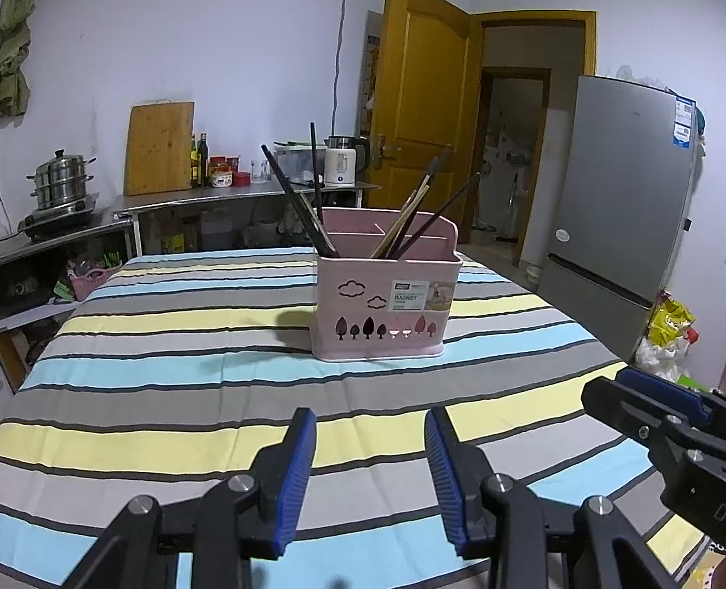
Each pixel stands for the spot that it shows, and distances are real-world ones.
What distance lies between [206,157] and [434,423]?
1.687 metres

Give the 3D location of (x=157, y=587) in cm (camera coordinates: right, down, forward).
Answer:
(-4.0, 5.4, 3.9)

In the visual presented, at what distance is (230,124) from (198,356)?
1.555 meters

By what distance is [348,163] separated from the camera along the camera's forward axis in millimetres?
1473

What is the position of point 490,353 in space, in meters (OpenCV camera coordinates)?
(0.147, 0.066, 0.376)

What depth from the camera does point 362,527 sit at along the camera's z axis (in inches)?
7.20

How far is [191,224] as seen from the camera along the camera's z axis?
1.463 meters

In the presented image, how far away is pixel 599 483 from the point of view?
20.7 cm

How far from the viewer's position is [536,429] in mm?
269

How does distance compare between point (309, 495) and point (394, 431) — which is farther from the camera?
point (394, 431)

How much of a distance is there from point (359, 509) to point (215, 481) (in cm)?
10.3

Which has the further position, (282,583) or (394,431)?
(394,431)

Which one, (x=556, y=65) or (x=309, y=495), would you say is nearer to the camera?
(x=309, y=495)

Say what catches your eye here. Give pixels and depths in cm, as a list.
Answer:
- pink basket [385, 300]: 33.5 cm

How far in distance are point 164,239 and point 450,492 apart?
5.351ft

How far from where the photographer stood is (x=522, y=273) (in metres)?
2.922

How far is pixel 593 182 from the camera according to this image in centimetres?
101.3

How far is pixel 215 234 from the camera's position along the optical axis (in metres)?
1.542
